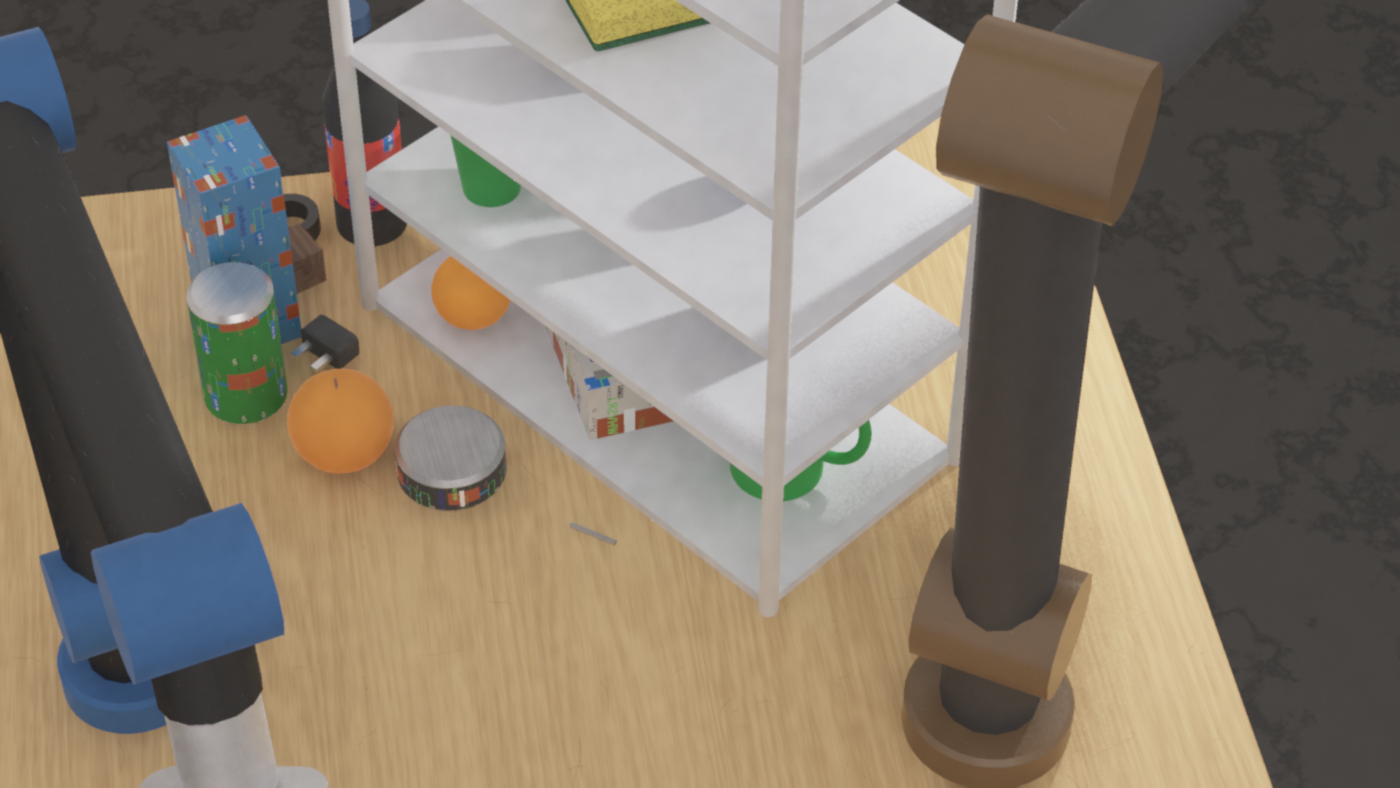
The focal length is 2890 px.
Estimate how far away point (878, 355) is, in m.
2.137
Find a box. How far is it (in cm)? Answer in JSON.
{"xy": [235, 209], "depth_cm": 220.8}
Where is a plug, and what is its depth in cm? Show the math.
Position in the image: (327, 343)
Endpoints: (301, 331), (348, 361)
Apparent span = √((348 - 301)² + (361 - 331)²) = 56 px
Physical span ≈ 4.7 cm
Distance = focal length × physical span / apparent span = 2890 × 4.7 / 56 = 242.6 cm
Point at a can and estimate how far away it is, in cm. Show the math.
Position in the image: (237, 343)
Endpoints: (225, 263), (248, 423)
Apparent span = √((248 - 225)² + (423 - 263)²) = 162 px
Physical span ≈ 13.1 cm
Distance = focal length × physical span / apparent span = 2890 × 13.1 / 162 = 233.7 cm
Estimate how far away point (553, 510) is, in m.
2.216
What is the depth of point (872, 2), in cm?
180.0
